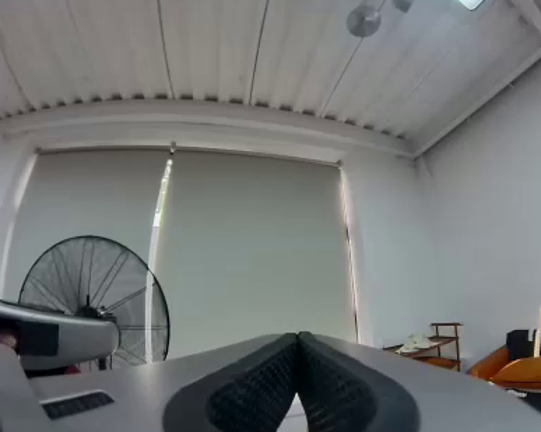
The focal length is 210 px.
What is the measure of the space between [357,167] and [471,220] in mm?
1584

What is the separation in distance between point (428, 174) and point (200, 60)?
3.216 meters

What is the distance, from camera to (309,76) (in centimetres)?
202.9

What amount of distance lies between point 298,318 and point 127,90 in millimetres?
3161

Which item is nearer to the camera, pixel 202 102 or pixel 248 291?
pixel 248 291

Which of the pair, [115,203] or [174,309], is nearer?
[174,309]

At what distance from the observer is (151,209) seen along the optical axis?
2.163m

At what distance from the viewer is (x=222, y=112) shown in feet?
7.692

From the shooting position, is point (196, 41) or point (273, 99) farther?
point (273, 99)

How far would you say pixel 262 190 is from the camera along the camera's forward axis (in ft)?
8.032

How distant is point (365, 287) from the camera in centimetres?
199.3

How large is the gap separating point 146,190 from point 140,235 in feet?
1.682

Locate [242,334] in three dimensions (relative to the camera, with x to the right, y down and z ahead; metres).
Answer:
(-0.282, 1.112, 1.838)

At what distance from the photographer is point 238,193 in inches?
94.00

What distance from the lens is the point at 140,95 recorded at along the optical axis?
7.228 ft

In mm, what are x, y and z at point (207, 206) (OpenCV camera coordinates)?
(-678, -107, 2274)

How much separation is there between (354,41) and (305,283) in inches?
96.26

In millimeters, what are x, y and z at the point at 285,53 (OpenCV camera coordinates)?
(114, -1576, 1799)

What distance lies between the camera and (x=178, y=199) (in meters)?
2.253

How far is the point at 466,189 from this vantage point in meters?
2.009

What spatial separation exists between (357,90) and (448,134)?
1516 mm
